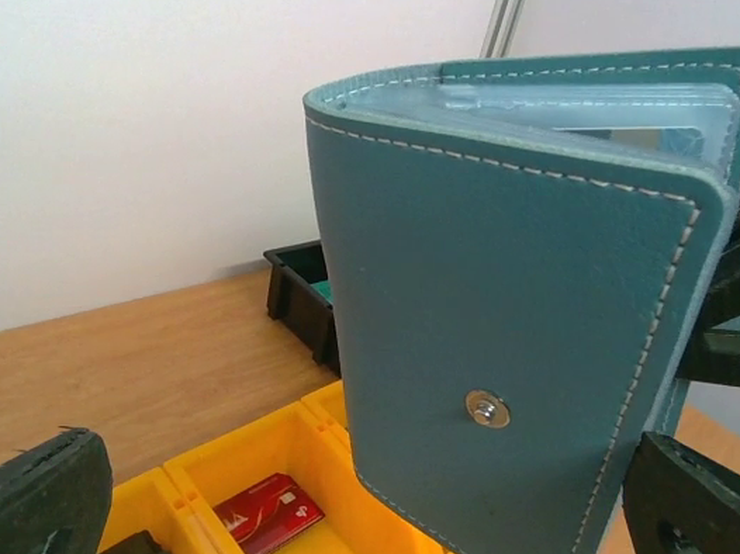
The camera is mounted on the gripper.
Prompt: what's the x/y/z offset of the red card from the fingertips in inches? camera axes: x right, y down, z forward
Response: (-2.8, 6.2, 13.3)

